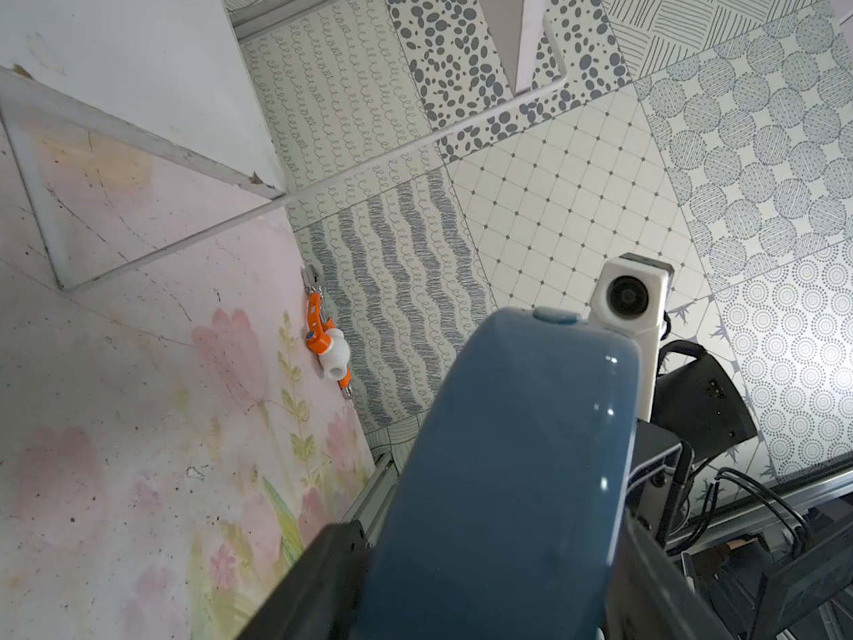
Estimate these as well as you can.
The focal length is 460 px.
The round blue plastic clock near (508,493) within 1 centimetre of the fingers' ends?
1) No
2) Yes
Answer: 1) No
